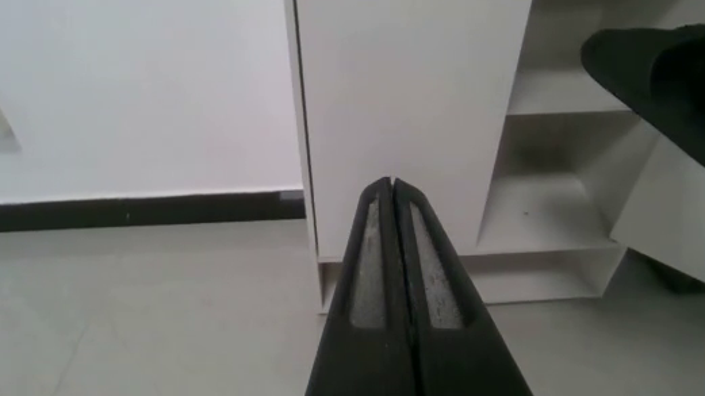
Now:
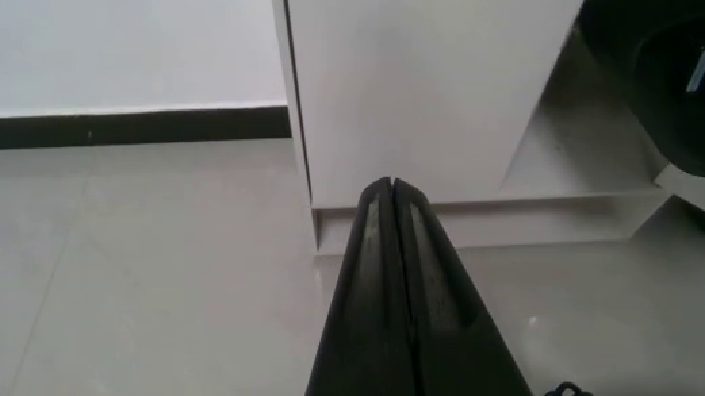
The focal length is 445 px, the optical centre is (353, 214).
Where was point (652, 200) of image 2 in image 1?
[613, 254]
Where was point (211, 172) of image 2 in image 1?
[230, 246]
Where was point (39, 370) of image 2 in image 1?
out of view
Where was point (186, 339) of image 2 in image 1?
[202, 388]
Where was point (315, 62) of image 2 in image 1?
[323, 134]
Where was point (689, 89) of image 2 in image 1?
moved
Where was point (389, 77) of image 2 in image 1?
[378, 146]
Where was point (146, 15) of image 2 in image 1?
[189, 117]
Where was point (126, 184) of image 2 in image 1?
[156, 256]
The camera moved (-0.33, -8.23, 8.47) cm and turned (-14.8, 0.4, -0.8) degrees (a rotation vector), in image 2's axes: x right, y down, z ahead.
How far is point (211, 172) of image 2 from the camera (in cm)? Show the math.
Match in image 1: (230, 246)
Lens distortion: small
Without the rotation = (230, 246) rotated by (14.8, -0.4, 0.8) degrees = (225, 128)
Shift in y = 128 - 172 = -44 px
Pixels from centre = 128 - 214 = -86 px
Depth = (focal length * move down - pixels from centre * move ahead) / shift = (445 * (-8.23) - (-86) * 8.47) / (-44) = (-3662.35 - (-728.42)) / (-44) = -2933.93 / (-44) = 66.7 cm
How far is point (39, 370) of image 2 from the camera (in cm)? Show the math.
Match in image 1: out of view, so can't triangulate
Estimated depth ≈ 51.6 cm
